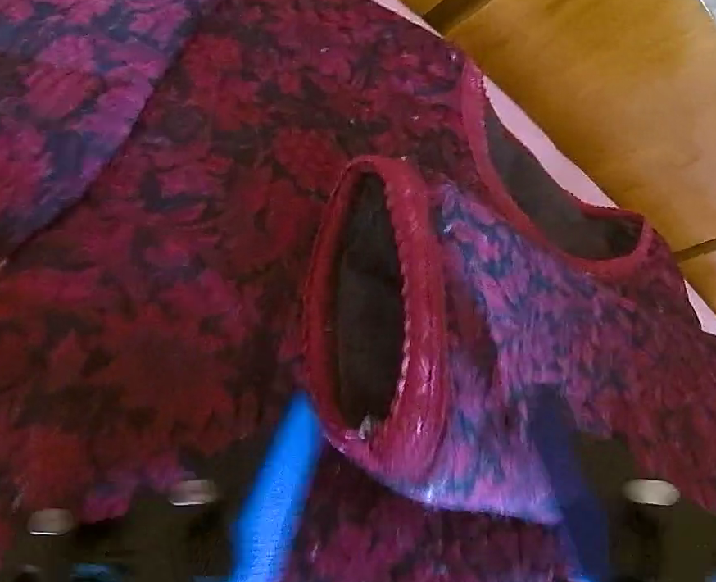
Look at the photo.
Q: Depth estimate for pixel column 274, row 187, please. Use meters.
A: About 0.129 m from the camera.
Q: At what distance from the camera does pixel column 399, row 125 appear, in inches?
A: Around 6.4 in.
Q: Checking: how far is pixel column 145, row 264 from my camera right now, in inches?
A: Somewhere near 4.1 in.
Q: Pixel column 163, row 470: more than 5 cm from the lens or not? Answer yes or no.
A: Yes.
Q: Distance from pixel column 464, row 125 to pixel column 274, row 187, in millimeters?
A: approx 93 mm
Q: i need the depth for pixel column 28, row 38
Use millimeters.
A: Looks like 90 mm.
